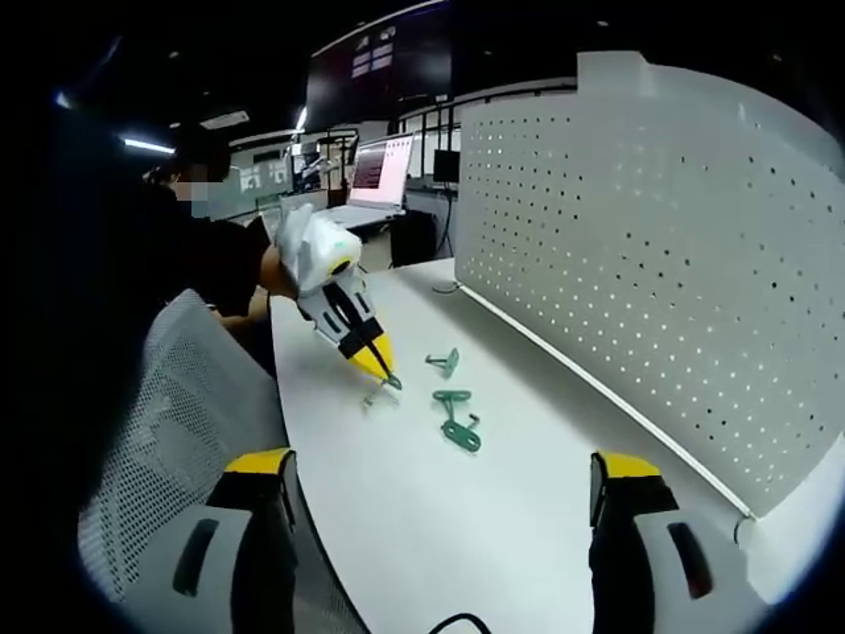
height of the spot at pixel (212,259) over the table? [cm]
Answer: approximately 17.6 cm
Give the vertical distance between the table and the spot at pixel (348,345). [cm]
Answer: approximately 7.6 cm
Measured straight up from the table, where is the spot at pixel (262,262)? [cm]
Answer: approximately 15.8 cm
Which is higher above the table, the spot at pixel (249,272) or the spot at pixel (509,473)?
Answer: the spot at pixel (249,272)
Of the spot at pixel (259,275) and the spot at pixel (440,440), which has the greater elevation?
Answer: the spot at pixel (259,275)
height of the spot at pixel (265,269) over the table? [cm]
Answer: approximately 15.1 cm
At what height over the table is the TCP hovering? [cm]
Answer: approximately 13.3 cm
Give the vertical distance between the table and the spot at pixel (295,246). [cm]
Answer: approximately 18.7 cm
